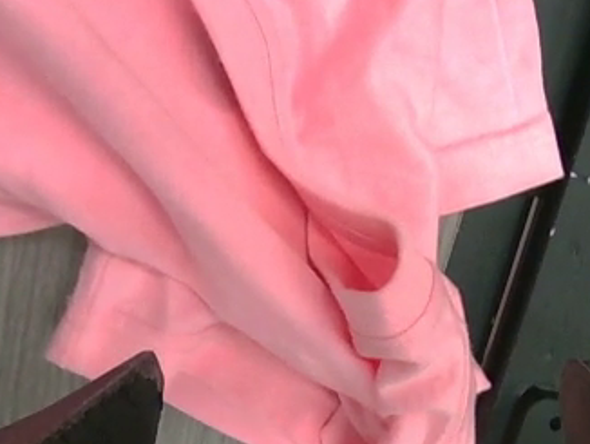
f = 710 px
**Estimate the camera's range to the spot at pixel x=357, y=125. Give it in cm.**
22.6cm or so.

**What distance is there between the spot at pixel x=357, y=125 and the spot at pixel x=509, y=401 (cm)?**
It's about 13.0cm.

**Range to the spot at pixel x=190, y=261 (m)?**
Around 0.220m.

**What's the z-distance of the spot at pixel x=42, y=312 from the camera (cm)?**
Somewhere near 24.9cm.

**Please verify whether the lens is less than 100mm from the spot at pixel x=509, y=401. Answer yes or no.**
No.

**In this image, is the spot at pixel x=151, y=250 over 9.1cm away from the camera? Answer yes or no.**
Yes.

